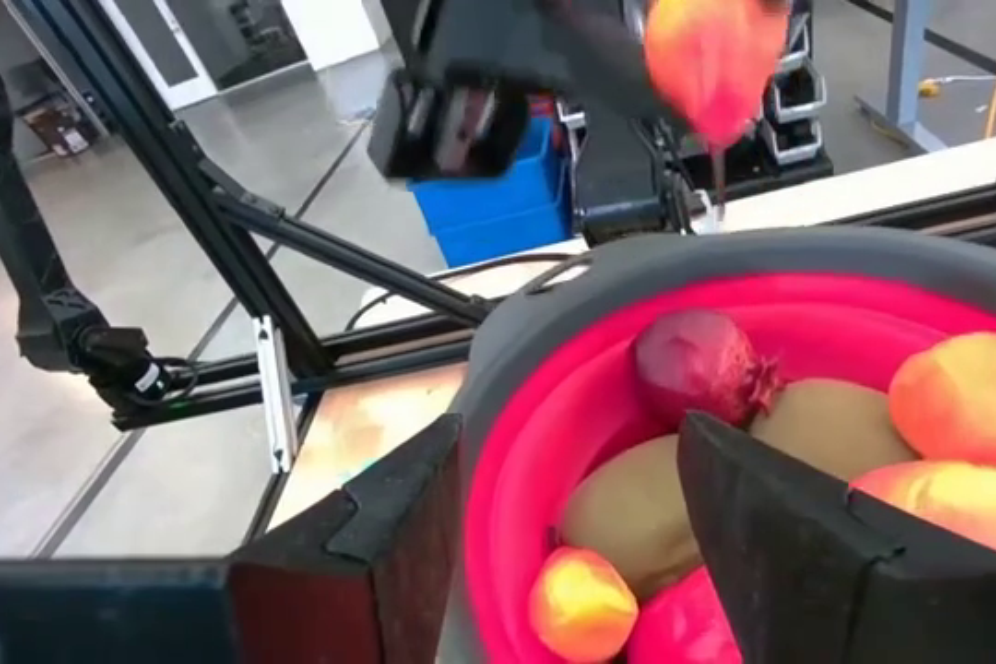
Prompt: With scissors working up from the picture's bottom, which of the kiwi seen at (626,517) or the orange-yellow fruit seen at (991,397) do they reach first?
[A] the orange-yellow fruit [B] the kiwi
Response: B

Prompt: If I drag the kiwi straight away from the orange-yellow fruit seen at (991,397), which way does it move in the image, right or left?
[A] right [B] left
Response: B

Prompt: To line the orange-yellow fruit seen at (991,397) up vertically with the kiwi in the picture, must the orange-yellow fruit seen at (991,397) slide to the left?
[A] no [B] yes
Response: B

